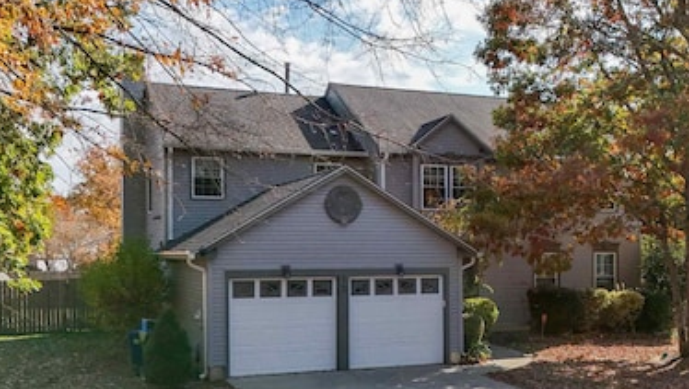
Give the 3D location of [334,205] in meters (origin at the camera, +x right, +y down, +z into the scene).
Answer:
(-0.19, 0.23, 15.79)

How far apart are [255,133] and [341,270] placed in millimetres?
10503

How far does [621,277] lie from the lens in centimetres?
2341

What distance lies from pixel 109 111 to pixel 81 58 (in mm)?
485

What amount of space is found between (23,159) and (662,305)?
1921 cm

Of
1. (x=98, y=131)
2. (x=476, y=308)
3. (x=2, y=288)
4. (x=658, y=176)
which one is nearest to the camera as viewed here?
(x=98, y=131)

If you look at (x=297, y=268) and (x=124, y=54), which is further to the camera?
(x=297, y=268)

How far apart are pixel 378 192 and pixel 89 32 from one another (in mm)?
10955

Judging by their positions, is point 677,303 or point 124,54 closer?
point 124,54

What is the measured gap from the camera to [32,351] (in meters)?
19.3

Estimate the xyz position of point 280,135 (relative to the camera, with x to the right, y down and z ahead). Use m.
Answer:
(-1.66, -1.56, 20.63)

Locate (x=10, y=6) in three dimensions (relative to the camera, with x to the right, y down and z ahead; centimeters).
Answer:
(-198, -112, 482)

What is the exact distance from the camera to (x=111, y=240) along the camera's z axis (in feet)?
112

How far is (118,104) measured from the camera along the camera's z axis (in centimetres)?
691

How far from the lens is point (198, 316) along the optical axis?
15.7 m

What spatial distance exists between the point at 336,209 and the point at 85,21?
34.5 ft

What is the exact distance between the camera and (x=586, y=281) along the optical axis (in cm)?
2297

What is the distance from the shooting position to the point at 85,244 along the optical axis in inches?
1521

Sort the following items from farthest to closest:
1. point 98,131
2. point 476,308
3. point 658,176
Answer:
point 476,308 → point 658,176 → point 98,131

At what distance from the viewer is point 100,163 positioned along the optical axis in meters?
6.46

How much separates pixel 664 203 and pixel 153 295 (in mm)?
11362

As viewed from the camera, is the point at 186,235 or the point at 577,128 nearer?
the point at 577,128

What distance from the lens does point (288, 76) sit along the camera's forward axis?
4.74 metres
